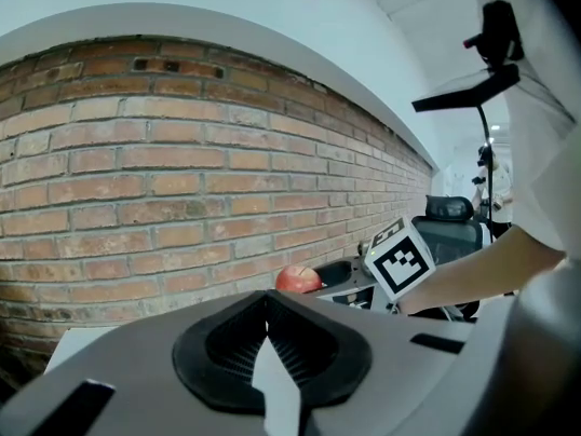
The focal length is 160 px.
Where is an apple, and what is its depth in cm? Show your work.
Pixel: (298, 280)
Opposite edges: (275, 279), (321, 279)
Apparent size = 321 - 275 = 46 px
Physical size ≈ 7.3 cm
Distance from the camera = focal length × physical size / apparent size = 160 × 7.3 / 46 = 25.4 cm
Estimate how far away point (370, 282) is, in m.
0.171
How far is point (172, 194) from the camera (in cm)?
32.5
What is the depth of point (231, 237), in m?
0.408
